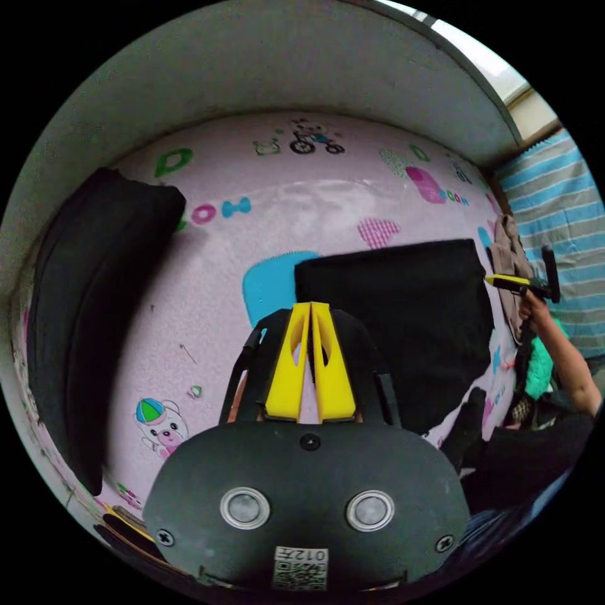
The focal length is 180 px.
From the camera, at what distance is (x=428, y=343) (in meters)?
0.252

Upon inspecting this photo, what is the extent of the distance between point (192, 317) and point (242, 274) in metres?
0.087

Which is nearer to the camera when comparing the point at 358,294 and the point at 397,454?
the point at 397,454

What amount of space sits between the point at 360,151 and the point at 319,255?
29.9 centimetres

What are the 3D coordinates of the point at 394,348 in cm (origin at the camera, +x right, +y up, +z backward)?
(13.4, -6.1, -24.3)

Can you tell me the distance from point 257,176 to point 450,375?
1.649 feet

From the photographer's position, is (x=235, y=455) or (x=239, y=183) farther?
(x=239, y=183)

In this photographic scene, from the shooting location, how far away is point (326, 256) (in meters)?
0.243

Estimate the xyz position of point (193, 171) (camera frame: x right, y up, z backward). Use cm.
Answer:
(-19.7, 24.1, -22.1)

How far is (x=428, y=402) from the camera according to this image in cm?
24.9

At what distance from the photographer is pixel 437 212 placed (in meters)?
0.315

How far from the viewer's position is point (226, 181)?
23.0cm

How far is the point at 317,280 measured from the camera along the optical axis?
0.778 ft

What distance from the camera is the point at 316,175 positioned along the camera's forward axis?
10.25 inches

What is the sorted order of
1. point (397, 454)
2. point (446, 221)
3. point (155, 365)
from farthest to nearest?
point (446, 221) → point (155, 365) → point (397, 454)

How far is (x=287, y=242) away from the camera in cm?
23.6

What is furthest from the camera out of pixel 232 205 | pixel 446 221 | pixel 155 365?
pixel 446 221

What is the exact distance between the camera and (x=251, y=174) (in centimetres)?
23.9

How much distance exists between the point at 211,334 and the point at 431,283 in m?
0.354

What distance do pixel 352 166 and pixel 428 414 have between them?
1.649 feet

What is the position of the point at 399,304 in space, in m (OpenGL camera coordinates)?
(0.145, 0.006, -0.251)

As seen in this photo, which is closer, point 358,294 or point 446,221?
point 358,294

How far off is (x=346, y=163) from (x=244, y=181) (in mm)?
203
